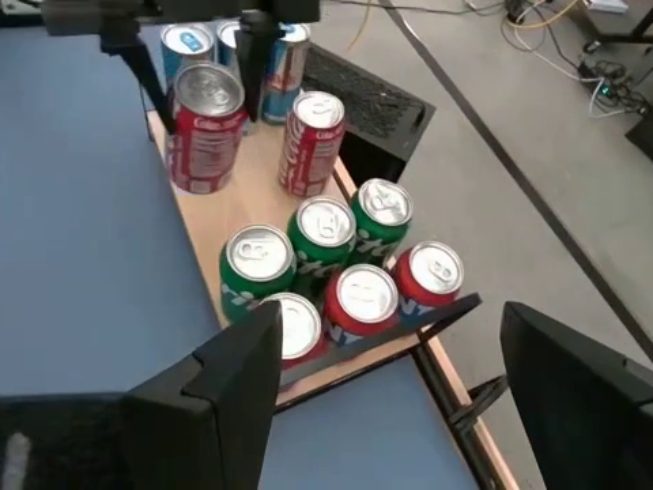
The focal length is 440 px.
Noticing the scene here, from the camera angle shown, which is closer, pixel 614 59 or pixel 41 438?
pixel 41 438

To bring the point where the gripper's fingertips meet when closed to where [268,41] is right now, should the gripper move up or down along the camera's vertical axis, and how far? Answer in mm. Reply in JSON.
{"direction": "up", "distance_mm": 179}

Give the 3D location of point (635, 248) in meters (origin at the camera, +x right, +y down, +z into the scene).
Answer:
(1.398, 0.016, 1.876)

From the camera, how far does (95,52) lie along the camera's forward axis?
69.1 centimetres

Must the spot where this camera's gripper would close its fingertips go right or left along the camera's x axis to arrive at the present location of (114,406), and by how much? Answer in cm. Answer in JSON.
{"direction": "left", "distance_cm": 3.7}

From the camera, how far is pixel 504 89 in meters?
2.284

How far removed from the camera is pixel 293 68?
0.539 metres

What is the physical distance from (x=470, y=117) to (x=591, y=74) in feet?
3.344

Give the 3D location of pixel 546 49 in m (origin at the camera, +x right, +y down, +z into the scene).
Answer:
(1.348, -1.195, 2.591)

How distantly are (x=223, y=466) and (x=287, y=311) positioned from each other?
29.2 cm

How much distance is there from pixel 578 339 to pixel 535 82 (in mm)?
2719

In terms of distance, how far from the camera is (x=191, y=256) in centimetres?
54.2

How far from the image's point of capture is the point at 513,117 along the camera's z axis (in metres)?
2.178

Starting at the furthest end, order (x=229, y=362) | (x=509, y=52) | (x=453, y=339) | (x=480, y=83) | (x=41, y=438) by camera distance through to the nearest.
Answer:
(x=509, y=52)
(x=480, y=83)
(x=453, y=339)
(x=229, y=362)
(x=41, y=438)

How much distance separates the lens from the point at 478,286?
159.6 centimetres

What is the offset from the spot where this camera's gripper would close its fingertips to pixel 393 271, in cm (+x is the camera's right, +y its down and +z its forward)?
(4.8, 0.7, 31.2)

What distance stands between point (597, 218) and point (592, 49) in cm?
134.8

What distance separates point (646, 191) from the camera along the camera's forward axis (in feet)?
6.908

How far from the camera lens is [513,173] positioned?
1962 millimetres

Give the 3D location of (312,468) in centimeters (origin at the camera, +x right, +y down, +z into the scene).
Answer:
(-1.4, 22.9, 44.9)

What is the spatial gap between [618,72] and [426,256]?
2.878 meters

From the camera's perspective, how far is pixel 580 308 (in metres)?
1.637

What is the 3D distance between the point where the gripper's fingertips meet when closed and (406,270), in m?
0.300

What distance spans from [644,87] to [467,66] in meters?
1.126

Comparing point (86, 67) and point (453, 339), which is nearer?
point (86, 67)

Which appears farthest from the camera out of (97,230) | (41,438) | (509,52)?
(509,52)
